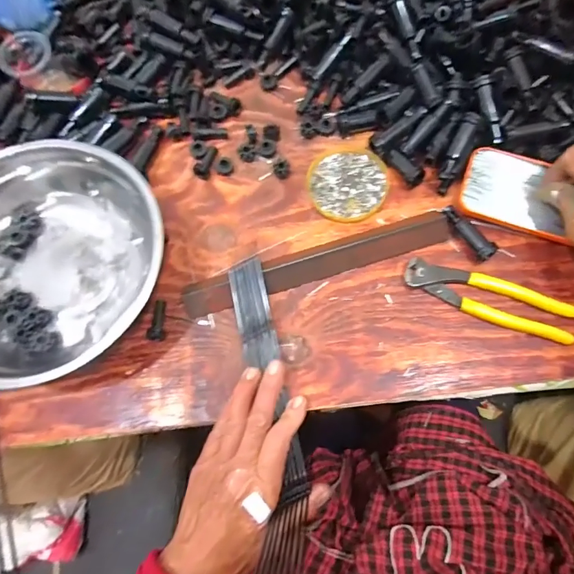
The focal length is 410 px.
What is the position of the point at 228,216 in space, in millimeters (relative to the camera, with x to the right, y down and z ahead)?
(-57, -73, 443)

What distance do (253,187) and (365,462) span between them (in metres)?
0.471

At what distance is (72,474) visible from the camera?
94.3cm

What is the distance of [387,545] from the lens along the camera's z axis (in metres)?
0.442

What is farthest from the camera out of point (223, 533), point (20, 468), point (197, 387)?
point (20, 468)

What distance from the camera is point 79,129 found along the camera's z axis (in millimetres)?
483

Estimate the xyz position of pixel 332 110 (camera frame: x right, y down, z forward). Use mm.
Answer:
(56, -200, 468)

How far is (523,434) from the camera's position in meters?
0.937

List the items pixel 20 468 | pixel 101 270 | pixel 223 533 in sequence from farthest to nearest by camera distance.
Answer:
pixel 20 468
pixel 101 270
pixel 223 533

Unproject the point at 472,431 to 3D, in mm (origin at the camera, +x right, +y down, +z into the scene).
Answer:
(262, 203, 535)

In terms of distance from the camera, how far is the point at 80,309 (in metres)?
0.423

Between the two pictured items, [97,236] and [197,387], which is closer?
[197,387]

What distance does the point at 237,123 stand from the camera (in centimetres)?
47.8

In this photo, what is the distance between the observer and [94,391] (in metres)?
0.402

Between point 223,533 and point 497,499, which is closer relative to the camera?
point 223,533

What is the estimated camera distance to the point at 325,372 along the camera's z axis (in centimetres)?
37.5

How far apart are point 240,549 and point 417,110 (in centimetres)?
44.1

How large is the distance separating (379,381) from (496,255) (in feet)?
0.572

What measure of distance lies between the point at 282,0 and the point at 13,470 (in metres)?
0.898

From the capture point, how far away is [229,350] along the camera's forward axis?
400 mm

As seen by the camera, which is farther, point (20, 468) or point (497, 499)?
point (20, 468)

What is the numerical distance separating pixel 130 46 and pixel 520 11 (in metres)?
0.437

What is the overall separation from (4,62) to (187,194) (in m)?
0.237
